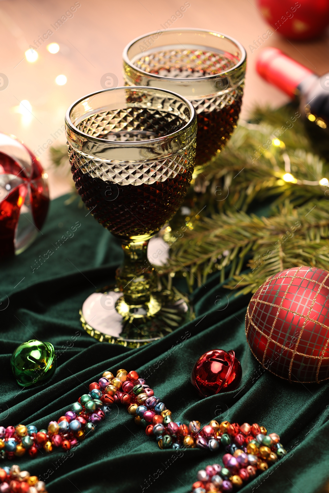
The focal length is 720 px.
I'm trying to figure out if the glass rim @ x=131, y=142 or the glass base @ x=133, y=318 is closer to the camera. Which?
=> the glass rim
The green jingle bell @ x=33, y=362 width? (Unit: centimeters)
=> 3cm
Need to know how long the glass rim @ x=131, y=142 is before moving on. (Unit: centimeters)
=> 8cm
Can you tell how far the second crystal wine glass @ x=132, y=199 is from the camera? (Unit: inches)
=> 17in
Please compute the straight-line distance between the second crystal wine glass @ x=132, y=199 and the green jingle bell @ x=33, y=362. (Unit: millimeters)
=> 116mm
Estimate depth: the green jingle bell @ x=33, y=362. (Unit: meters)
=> 0.44m
